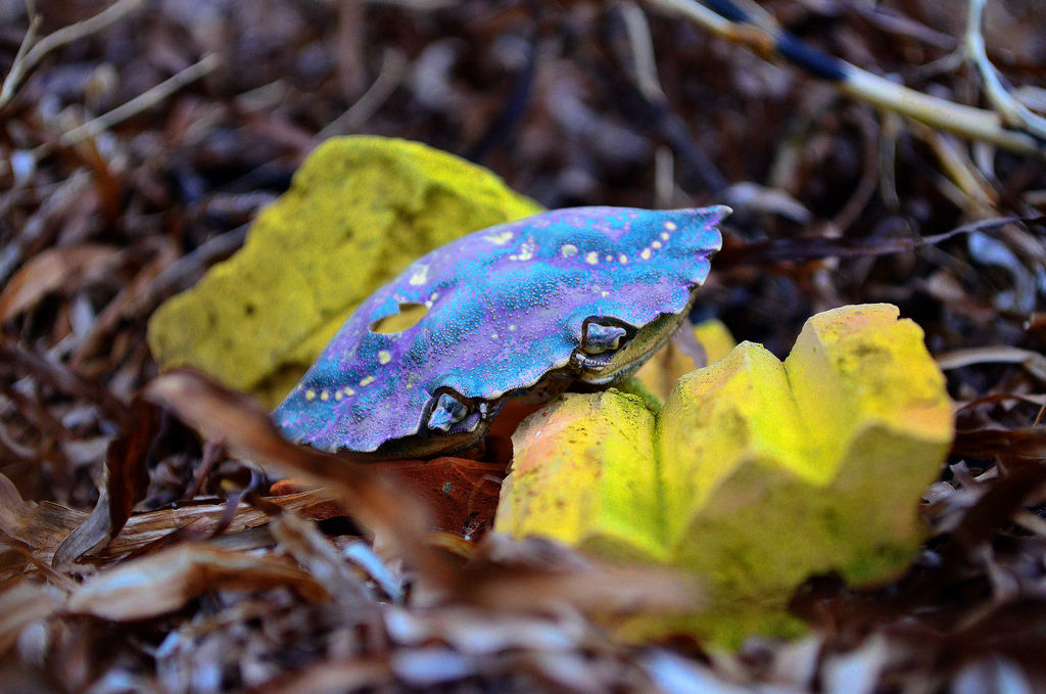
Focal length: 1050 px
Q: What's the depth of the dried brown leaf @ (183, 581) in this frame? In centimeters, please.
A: 12cm or so.
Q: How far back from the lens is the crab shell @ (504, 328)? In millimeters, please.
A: 133mm or so.
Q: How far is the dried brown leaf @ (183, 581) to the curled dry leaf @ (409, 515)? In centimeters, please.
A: 3cm or so.
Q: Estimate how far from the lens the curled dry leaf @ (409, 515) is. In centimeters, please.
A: 11cm or so.
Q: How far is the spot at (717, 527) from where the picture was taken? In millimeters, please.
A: Looks like 104mm.
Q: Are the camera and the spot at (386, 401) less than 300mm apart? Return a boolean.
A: True
